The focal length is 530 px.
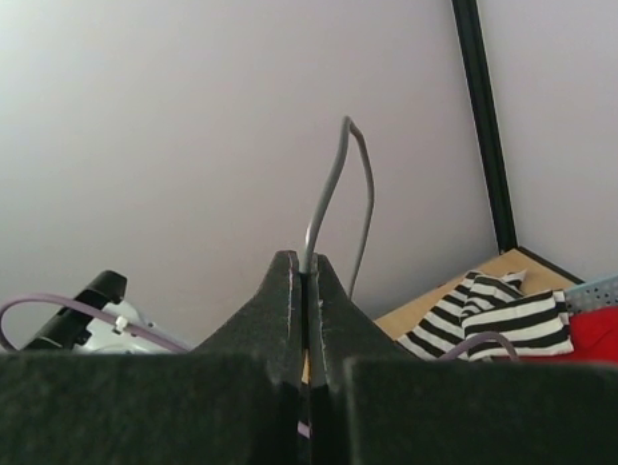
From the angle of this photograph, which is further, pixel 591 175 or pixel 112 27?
pixel 591 175

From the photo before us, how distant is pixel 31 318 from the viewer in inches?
33.26

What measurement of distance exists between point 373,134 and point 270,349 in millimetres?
882

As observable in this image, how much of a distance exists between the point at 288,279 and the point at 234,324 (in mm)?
27

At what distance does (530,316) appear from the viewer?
2.514 feet

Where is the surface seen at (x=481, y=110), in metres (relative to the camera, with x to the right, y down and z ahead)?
(0.325, -0.231, 0.970)

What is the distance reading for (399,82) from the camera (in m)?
0.92

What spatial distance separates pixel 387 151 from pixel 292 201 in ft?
0.65

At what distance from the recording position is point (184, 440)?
0.122 feet

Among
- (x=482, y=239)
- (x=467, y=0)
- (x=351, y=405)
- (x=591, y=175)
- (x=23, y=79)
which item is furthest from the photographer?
(x=482, y=239)

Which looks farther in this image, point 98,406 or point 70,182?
point 70,182

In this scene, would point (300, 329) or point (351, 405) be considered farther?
point (300, 329)

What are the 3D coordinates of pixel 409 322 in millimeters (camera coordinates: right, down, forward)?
(184, 164, 969)

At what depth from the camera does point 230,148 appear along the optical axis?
0.86 m

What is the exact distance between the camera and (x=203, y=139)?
843 millimetres

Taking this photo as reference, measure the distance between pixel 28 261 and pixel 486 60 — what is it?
2.771ft

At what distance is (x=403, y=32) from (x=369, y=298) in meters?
0.51

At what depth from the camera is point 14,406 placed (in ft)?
0.11

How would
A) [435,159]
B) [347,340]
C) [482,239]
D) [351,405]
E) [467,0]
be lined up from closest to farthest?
[351,405]
[347,340]
[467,0]
[435,159]
[482,239]

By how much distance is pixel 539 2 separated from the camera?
29.45 inches

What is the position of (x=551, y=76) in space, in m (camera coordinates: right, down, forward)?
(0.379, -0.242, 0.792)

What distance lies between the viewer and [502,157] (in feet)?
3.30

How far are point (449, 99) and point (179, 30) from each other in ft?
1.62
